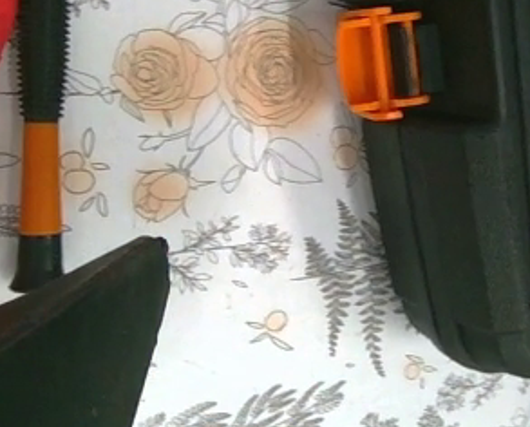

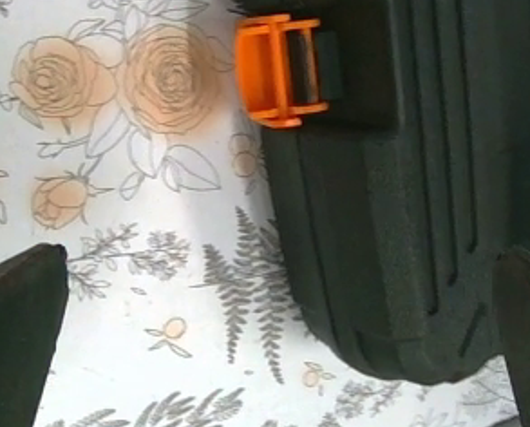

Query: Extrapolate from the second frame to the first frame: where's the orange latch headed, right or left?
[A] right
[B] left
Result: [A]
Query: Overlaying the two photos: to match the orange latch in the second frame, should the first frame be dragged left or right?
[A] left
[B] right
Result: [A]
